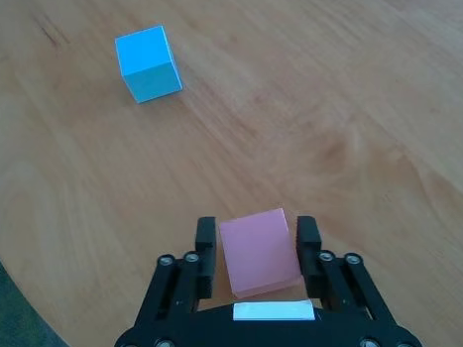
Question: the light blue block @ 150,73, width
Use centimeters.
Answer: About 3.0 centimetres

Question: Need to know the nearer one: the cube @ 262,262 or the light blue block @ 150,73.
Answer: The cube

Question: Teleop here, how wide is the cube @ 262,262 so I can set the jaws, in centimeters?
Answer: About 3.0 centimetres

